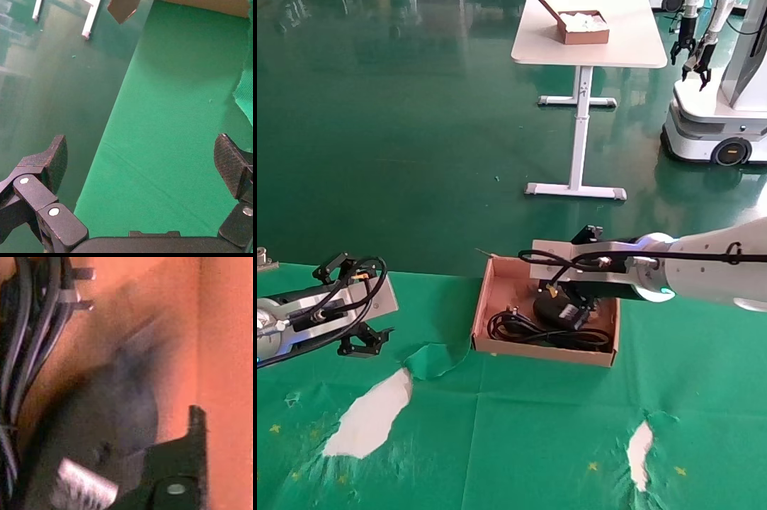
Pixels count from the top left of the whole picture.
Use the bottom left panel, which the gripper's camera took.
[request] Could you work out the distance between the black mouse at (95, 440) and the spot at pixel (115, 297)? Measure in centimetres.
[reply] 8.6
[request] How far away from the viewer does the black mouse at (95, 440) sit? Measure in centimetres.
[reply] 27.6
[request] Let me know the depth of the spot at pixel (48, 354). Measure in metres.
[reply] 0.264
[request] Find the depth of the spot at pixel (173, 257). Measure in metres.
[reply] 0.331
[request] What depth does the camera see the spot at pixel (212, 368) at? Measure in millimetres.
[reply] 327
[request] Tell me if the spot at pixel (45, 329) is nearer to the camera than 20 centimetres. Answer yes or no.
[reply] No
